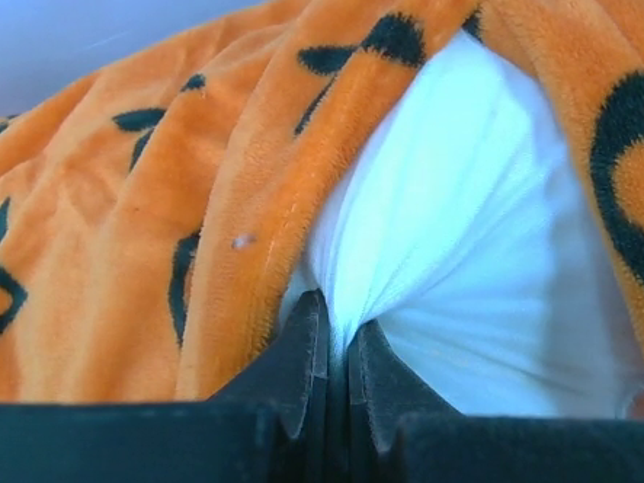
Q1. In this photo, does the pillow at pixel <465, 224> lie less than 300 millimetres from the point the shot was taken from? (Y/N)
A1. Y.

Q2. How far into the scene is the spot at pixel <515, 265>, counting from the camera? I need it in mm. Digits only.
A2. 143

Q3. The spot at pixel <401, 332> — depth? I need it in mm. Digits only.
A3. 139

